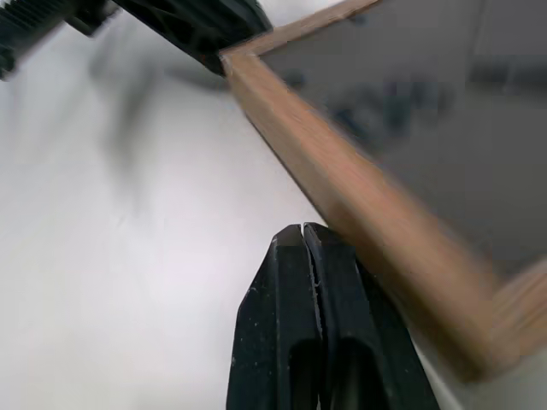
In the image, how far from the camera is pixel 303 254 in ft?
0.240

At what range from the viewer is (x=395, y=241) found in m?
0.075

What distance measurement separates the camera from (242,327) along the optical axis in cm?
6.1

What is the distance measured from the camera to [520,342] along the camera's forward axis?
0.210 ft

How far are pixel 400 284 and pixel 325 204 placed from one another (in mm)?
33

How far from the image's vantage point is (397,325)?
0.061 m

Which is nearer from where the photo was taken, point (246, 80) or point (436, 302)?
point (436, 302)

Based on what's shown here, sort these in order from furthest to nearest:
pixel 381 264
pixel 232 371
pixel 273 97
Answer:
pixel 273 97, pixel 381 264, pixel 232 371

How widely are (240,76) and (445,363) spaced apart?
10.8cm

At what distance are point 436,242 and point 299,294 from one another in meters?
0.033

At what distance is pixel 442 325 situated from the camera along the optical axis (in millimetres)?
68

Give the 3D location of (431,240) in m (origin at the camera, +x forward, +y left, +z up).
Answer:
(0.073, -0.035, -0.008)

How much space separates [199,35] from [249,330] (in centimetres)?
12.1

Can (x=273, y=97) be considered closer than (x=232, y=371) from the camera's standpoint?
No

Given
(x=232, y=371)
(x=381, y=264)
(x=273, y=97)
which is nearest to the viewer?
(x=232, y=371)

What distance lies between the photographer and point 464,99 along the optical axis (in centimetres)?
10.2

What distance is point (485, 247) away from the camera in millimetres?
74

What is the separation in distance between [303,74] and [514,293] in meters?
0.086

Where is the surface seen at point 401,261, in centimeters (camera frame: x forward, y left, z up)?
(7.3, -2.9, -1.2)

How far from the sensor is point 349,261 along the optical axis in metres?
0.069

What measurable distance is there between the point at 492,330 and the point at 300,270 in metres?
0.038

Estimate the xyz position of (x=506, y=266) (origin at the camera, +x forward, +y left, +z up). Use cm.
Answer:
(7.2, -5.1, -1.3)
